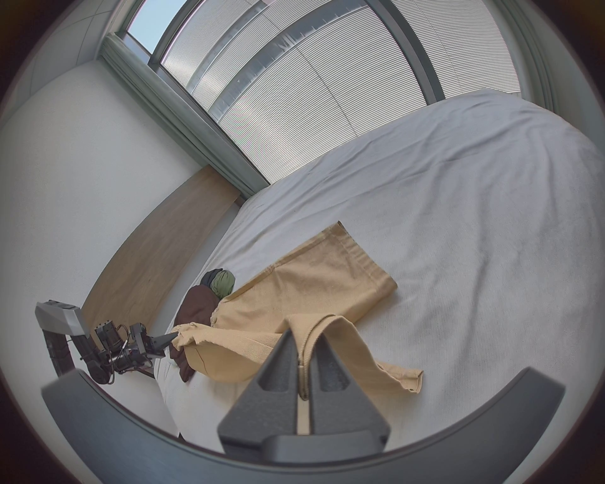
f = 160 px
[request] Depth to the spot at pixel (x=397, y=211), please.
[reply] 31 cm.
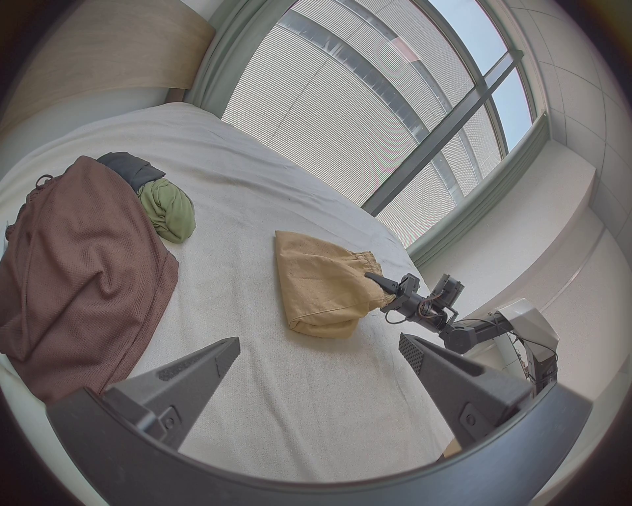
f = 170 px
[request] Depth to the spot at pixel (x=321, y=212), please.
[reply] 69 cm.
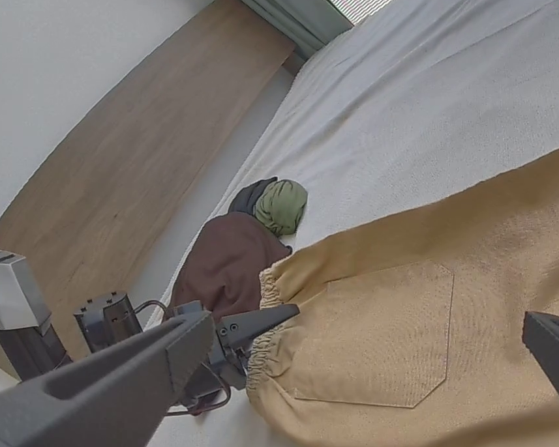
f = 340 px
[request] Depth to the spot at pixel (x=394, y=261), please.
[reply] 29 cm.
